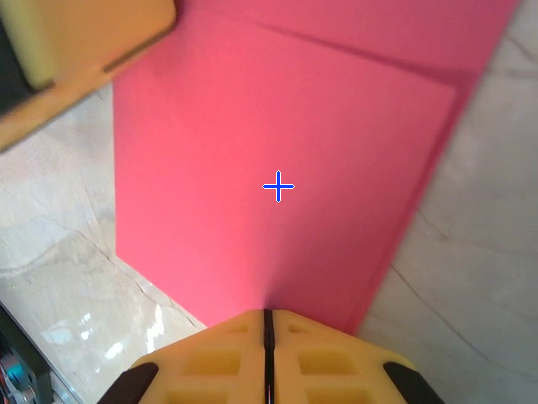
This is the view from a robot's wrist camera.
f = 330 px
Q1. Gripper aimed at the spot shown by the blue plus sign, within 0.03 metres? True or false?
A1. false

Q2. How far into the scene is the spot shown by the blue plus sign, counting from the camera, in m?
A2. 0.08 metres

